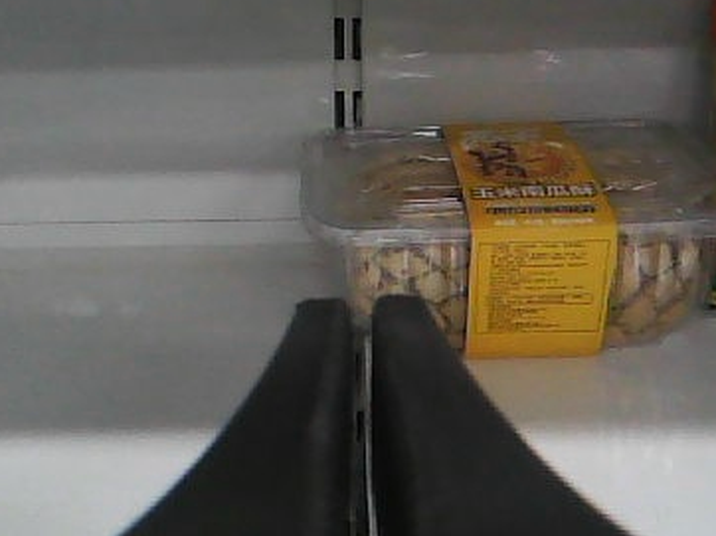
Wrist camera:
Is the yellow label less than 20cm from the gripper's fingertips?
no
